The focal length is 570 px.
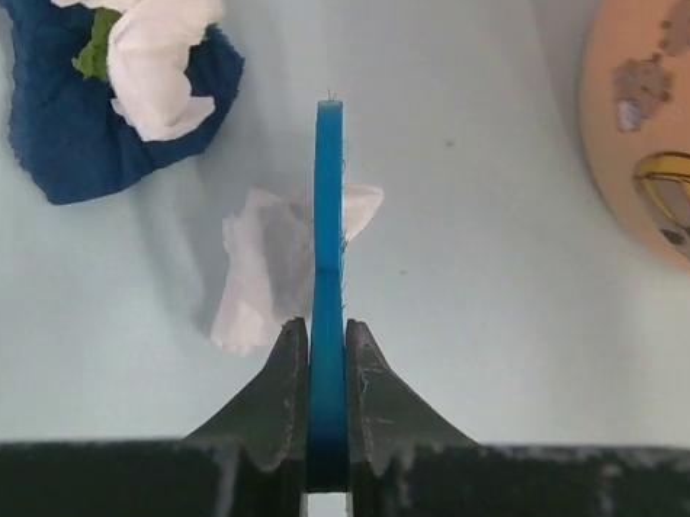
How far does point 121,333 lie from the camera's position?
259 mm

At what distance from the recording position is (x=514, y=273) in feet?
1.012

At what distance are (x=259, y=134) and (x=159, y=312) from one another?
3.78 inches

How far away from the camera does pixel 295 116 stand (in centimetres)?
27.4

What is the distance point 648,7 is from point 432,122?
107 millimetres

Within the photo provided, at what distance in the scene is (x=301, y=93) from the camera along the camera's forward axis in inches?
10.79

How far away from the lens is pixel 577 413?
323 mm

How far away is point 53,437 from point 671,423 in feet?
1.118

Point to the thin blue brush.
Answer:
[327,215]

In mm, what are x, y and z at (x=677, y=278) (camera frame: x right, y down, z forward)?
(198, 12, 336)

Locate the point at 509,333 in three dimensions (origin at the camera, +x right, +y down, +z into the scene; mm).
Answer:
(89, 41, 309)

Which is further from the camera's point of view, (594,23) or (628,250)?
(628,250)

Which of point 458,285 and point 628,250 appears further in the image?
point 628,250

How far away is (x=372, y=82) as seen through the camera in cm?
28.3

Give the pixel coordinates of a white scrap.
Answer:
[254, 269]

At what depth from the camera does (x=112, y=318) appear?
25.7 centimetres

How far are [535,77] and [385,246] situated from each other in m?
0.124

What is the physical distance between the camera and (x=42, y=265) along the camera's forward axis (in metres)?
0.249

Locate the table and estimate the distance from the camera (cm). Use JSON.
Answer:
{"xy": [484, 282], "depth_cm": 30.4}

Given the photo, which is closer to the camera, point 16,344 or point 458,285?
point 16,344
